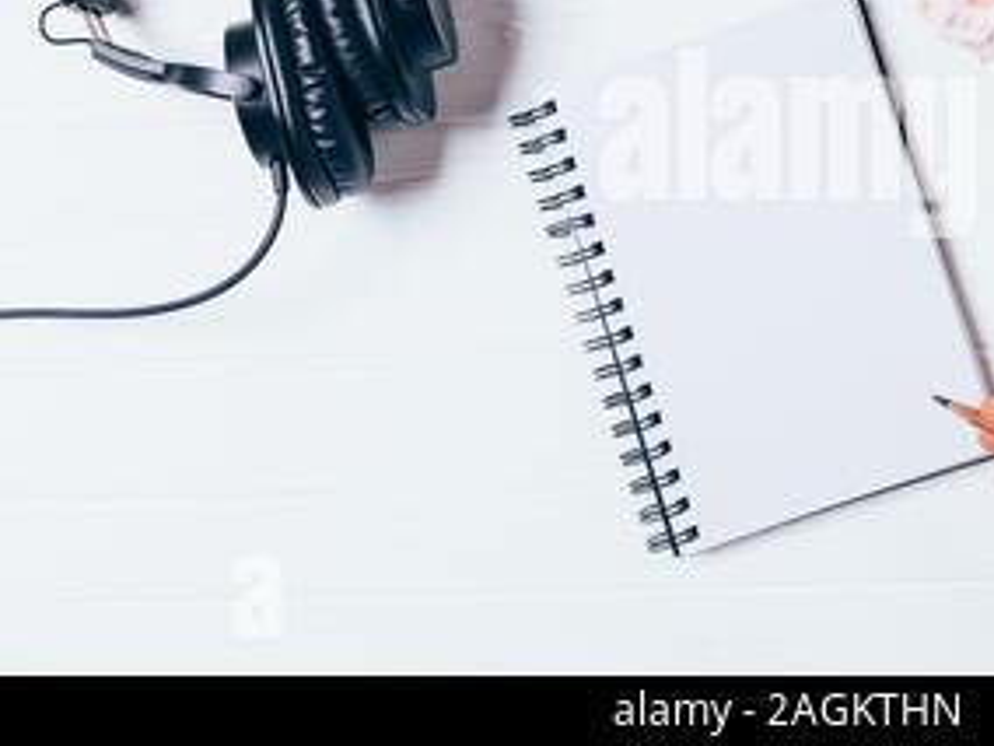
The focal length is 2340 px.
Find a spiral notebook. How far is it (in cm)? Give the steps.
Position in the image: (750, 274)
Edge pixels: (694, 43), (813, 513)
Size in pixels = √((813 - 694)² + (513 - 43)²) = 485 px
True size ≈ 21.1 cm
Distance from the camera = focal length × true size / size in pixels = 2340 × 21.1 / 485 = 101.8 cm
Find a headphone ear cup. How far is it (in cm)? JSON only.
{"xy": [309, 92], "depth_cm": 94.5}
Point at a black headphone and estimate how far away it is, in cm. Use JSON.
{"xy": [306, 5], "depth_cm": 94.5}
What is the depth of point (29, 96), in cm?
103.3
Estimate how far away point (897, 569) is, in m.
1.026
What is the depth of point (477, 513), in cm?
103.1
